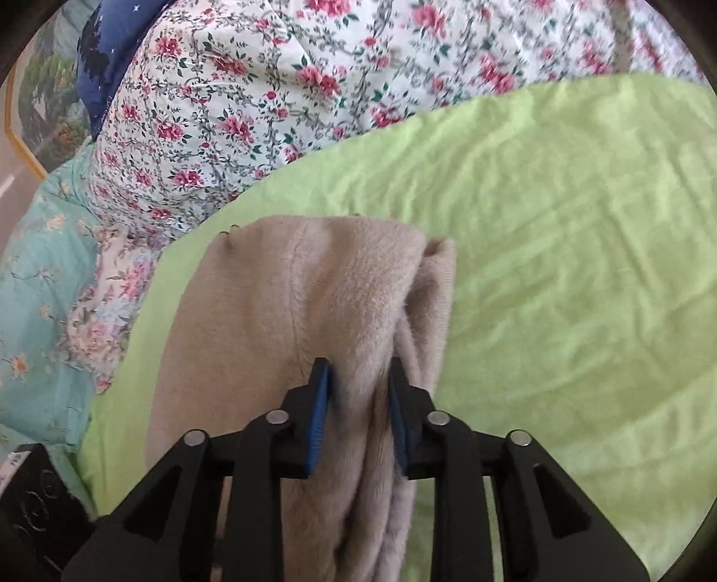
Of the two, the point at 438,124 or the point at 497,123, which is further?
the point at 438,124

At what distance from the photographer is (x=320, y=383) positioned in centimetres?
9.8

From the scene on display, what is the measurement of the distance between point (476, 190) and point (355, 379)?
0.147m

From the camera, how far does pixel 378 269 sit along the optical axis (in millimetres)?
134

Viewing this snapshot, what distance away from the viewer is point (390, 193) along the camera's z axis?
22.0 centimetres

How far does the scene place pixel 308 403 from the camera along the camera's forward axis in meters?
0.086

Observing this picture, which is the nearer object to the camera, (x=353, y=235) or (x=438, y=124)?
(x=353, y=235)

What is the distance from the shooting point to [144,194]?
38.3cm

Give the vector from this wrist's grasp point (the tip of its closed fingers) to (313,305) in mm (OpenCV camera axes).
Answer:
(-23, -31, 12)

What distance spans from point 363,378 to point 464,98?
30.4cm

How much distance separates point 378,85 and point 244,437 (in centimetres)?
32.6

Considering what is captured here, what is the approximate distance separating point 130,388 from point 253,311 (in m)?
0.455

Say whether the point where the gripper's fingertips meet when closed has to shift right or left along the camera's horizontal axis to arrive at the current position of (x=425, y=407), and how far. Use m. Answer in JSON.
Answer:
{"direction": "right", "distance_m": 0.022}

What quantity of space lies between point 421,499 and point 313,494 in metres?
0.053

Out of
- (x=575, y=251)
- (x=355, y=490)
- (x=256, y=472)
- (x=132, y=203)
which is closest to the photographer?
(x=256, y=472)

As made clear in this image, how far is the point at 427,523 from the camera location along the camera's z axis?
93mm

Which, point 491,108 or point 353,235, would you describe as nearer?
point 353,235

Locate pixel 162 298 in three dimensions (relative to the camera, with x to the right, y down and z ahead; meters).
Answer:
(-0.356, 0.007, 0.416)

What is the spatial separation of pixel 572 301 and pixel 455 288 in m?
0.068

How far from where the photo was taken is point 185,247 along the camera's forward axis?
441 millimetres

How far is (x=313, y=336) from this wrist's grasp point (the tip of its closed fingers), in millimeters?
27

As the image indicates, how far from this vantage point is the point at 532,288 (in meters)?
0.121

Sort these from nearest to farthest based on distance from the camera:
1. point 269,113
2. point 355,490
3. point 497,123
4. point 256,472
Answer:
point 256,472
point 355,490
point 497,123
point 269,113

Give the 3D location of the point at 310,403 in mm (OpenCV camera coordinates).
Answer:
(-15, 36, 87)

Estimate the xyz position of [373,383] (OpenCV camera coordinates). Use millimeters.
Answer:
(7, 36, 106)

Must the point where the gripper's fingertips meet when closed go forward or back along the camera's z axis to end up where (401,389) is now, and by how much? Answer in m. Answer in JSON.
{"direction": "back", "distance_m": 0.036}

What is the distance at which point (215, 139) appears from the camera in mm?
315
